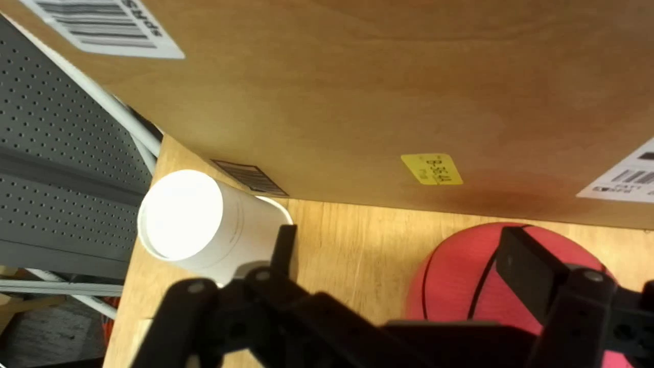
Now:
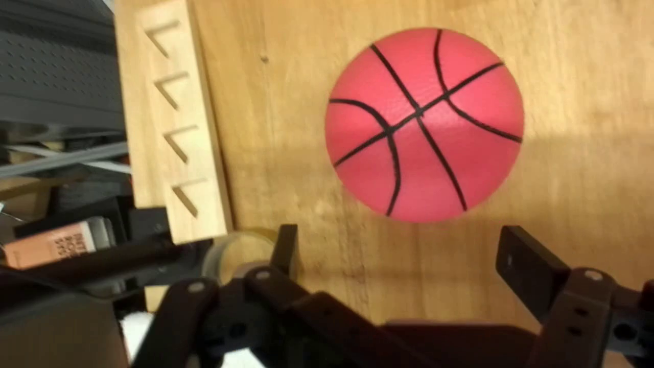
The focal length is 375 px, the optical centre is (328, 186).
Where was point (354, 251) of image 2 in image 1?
out of view
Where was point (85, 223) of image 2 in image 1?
out of view
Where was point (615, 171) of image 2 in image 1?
out of view
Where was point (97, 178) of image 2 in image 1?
[70, 308]
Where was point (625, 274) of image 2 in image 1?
out of view
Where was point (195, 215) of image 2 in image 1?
out of view
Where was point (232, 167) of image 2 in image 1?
out of view
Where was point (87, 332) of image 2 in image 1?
out of view
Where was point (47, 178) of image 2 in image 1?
[20, 300]
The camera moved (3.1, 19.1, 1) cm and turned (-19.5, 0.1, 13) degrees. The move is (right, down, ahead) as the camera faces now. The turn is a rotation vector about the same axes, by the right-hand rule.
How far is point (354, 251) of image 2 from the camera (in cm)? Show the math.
Same point in image 1: out of view, so can't triangulate
Depth by eye ≈ 31.1 cm
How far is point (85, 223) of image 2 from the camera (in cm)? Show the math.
Same point in image 1: out of view, so can't triangulate
Depth by eye ≈ 79.0 cm
